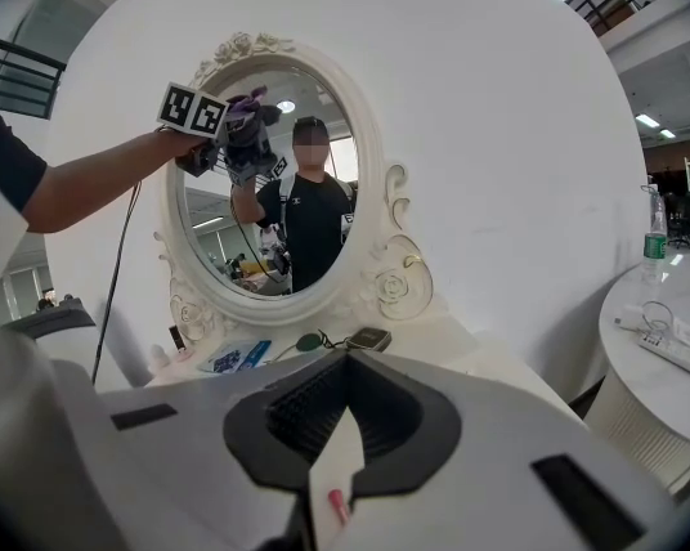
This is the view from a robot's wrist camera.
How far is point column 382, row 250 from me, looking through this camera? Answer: About 35.6 centimeters
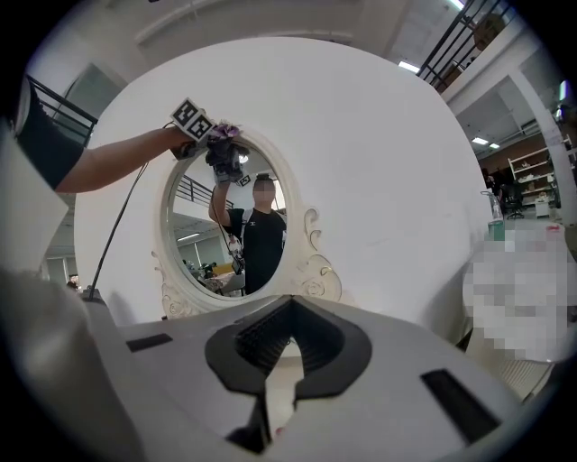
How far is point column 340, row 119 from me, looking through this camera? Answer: About 40.4 centimeters
